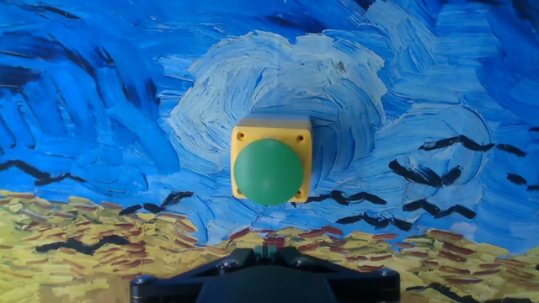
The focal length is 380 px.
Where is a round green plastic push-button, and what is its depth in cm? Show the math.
Position in the image: (268, 167)
Edge pixels: (234, 172), (302, 172)
Span in the image = 302 − 234 = 68 px
True span ≈ 5.8 cm
Distance from the camera = focal length × true span ÷ span in the image = 380 × 5.8 ÷ 68 = 32.4 cm
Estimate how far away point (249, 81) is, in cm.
39.0
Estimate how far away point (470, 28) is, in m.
0.35
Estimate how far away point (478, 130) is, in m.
0.38
